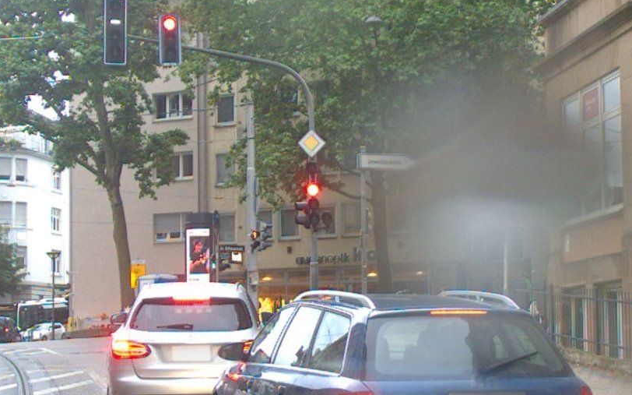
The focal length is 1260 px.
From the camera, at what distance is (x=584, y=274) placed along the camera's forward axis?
21175 millimetres

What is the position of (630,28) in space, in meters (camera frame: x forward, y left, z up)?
(19.50, -4.90, 2.51)

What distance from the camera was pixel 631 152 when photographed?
767 inches

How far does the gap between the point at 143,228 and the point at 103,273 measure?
3257 millimetres

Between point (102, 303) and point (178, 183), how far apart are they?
742cm

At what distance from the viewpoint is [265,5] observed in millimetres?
53861

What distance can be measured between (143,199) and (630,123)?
48673 millimetres

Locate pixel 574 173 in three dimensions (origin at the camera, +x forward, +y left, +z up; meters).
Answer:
(22.43, -4.65, 0.41)

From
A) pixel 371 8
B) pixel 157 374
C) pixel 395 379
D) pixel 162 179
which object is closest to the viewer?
pixel 395 379

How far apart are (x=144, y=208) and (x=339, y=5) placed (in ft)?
79.9

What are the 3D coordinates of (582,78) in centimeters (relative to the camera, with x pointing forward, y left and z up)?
(2152, -458, 195)

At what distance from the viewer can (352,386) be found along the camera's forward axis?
6670 millimetres

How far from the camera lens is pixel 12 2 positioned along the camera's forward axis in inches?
2105

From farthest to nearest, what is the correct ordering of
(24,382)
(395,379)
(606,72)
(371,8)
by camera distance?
1. (371,8)
2. (606,72)
3. (24,382)
4. (395,379)

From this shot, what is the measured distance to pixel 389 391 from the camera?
258 inches

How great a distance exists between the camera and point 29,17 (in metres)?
53.9

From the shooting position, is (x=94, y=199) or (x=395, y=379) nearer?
(x=395, y=379)

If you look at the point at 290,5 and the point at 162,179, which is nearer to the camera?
the point at 290,5

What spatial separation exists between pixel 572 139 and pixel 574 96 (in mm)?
800

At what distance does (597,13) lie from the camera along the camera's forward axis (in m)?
20.8

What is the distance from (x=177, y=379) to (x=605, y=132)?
10604mm

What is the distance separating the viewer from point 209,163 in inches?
2551

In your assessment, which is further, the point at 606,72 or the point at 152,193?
the point at 152,193
